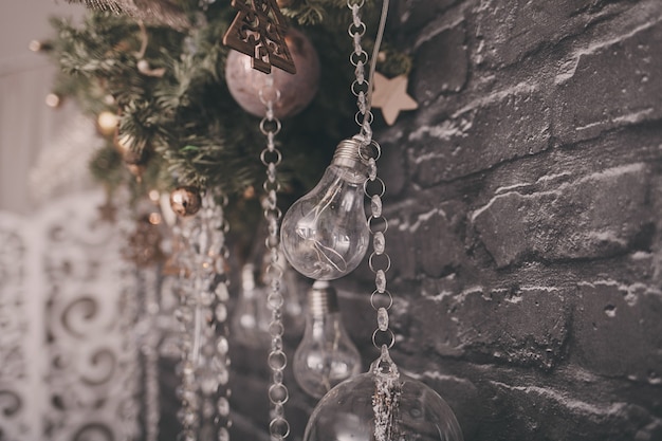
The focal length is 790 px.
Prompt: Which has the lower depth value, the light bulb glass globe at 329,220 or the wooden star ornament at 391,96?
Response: the light bulb glass globe

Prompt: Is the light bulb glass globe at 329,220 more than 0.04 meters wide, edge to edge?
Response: yep

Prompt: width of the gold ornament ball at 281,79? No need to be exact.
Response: about 0.08 meters

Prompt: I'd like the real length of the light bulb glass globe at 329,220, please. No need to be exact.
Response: about 0.11 meters

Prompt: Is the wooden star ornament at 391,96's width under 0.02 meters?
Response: nope

